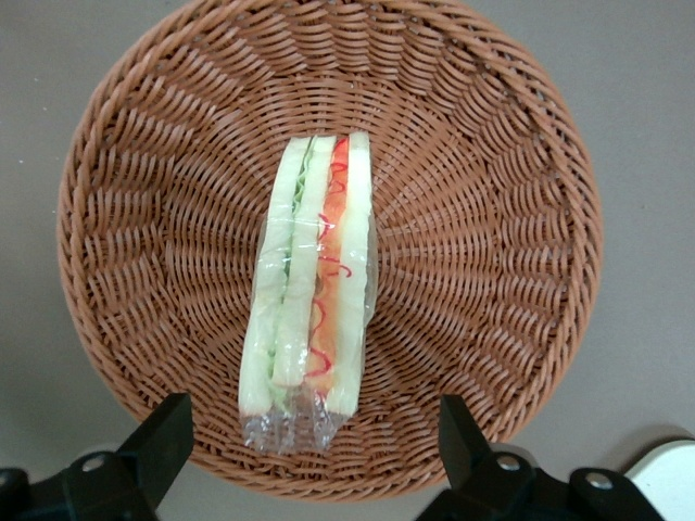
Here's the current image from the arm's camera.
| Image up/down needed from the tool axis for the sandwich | up |
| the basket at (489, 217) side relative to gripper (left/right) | right |
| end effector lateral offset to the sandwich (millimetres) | left 5 |
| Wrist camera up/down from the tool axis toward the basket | up |
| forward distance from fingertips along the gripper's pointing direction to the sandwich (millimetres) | 16 |
